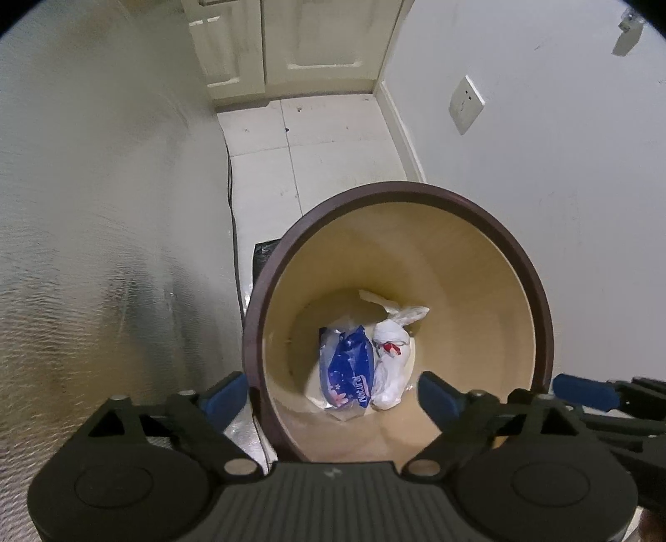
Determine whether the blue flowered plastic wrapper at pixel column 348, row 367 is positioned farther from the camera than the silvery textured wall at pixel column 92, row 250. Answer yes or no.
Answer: Yes
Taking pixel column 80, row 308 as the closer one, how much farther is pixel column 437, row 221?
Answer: 0.085 metres
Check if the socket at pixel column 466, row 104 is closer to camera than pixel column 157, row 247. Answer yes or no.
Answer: No
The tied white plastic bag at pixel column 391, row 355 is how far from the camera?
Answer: 0.424 metres
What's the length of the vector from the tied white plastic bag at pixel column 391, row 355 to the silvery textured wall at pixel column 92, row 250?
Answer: 0.376 metres
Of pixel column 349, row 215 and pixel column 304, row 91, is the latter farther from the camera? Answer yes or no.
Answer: Yes
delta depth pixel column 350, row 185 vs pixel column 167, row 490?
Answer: 0.732 metres
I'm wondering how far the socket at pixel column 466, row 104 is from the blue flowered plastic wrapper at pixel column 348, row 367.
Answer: 0.535 metres
